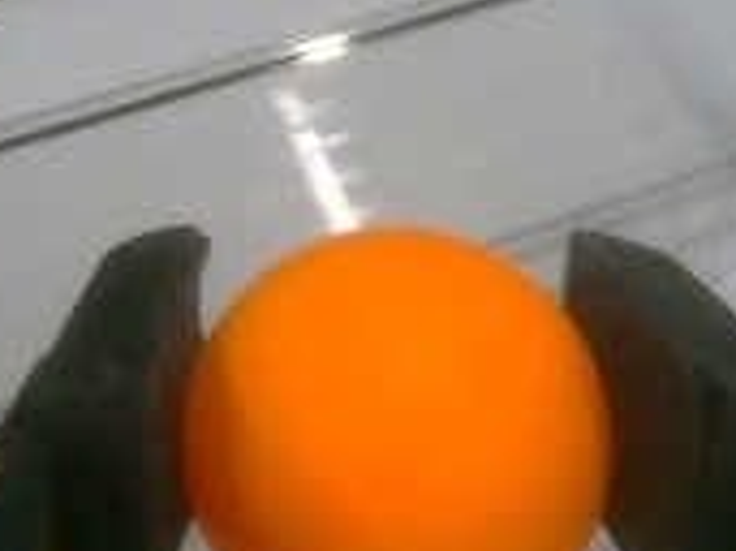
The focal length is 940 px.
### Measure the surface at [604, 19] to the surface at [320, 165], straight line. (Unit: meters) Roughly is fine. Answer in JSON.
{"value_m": 0.08}

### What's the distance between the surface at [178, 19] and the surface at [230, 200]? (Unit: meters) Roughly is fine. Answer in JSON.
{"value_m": 0.06}

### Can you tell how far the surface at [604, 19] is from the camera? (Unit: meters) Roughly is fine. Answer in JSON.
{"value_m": 0.23}

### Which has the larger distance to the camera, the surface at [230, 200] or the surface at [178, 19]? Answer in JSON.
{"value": "surface at [178, 19]"}

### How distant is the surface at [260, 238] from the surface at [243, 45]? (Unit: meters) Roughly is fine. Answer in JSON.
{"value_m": 0.06}

